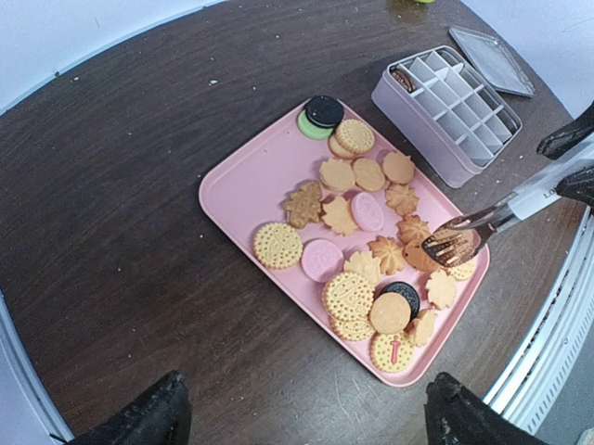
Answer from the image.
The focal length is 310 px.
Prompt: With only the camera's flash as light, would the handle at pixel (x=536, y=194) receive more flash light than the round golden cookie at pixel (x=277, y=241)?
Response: Yes.

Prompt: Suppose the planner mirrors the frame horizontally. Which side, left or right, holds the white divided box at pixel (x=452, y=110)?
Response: Left.

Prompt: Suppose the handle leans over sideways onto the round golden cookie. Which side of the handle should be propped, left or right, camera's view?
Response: Left.

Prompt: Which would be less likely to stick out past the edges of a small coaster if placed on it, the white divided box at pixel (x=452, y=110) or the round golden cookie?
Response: The round golden cookie.

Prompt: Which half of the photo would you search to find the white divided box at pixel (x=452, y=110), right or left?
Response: Right.

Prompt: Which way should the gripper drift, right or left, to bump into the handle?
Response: Right.

